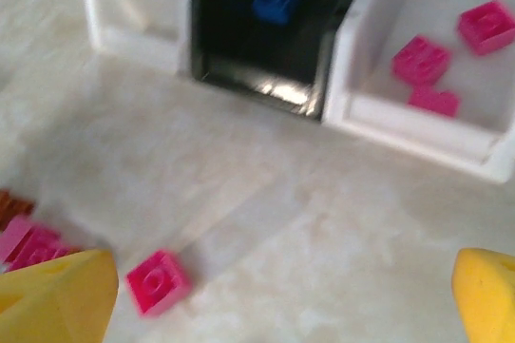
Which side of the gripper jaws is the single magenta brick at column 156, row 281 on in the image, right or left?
left
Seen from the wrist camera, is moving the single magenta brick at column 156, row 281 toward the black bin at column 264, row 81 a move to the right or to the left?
right
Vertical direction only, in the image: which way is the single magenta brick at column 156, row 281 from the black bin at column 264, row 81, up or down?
down
